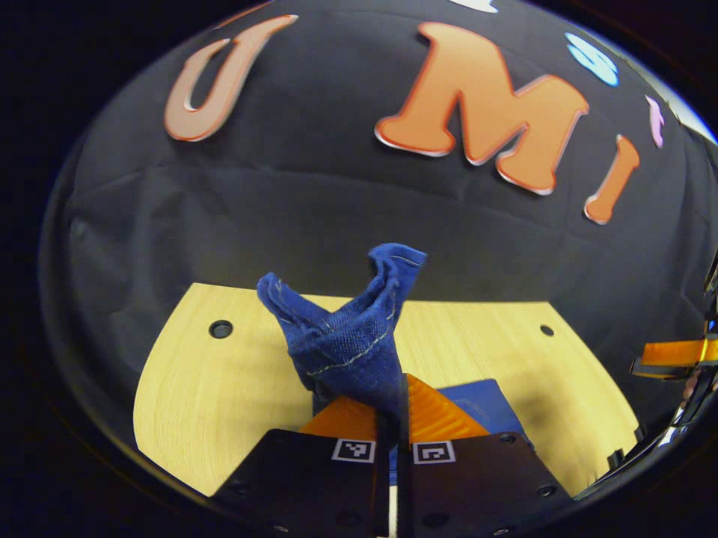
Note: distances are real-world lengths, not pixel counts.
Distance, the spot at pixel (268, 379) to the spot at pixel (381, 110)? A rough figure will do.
53cm
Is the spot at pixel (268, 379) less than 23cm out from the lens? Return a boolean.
False
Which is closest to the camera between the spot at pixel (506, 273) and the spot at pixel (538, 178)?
The spot at pixel (538, 178)
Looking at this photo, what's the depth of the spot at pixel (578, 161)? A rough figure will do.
27cm
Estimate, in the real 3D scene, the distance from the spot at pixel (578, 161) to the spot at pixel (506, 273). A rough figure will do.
37cm
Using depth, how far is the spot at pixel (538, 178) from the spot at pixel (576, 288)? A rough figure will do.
56cm
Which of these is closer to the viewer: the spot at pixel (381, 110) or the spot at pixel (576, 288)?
The spot at pixel (381, 110)
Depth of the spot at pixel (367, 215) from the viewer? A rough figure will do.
42cm
